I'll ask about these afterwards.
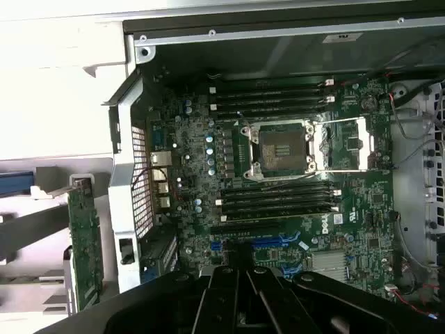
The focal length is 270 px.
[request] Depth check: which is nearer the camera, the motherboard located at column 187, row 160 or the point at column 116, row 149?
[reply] The point at column 116, row 149.
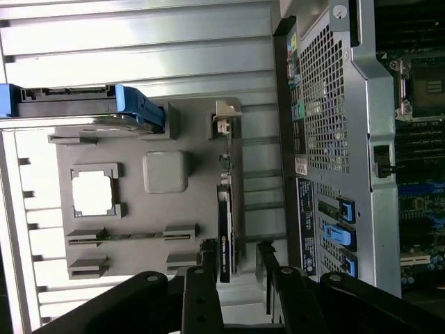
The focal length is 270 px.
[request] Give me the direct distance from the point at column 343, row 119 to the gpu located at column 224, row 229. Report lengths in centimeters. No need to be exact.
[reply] About 14 centimetres.
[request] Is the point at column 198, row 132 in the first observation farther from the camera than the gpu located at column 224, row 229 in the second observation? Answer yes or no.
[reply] Yes.
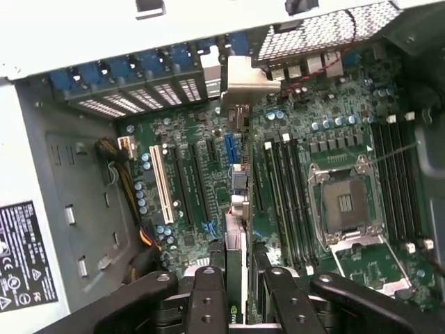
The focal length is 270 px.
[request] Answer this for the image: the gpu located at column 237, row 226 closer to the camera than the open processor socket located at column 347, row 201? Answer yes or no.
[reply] Yes.
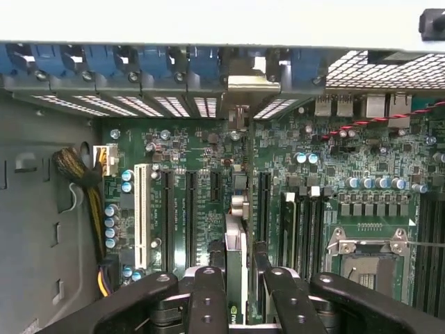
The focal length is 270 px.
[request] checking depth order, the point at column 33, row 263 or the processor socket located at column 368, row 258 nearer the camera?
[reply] The point at column 33, row 263.
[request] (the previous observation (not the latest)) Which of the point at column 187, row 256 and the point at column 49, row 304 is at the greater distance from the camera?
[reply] The point at column 187, row 256.
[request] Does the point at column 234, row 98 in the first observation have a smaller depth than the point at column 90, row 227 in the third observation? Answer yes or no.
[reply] No.
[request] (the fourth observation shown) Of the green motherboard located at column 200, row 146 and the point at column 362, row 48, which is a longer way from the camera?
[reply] The green motherboard located at column 200, row 146.
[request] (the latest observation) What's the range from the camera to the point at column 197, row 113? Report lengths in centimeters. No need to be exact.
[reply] About 19 centimetres.
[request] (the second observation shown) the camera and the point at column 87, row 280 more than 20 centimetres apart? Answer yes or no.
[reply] Yes.
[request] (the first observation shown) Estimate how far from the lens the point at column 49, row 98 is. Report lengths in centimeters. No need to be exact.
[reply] About 36 centimetres.
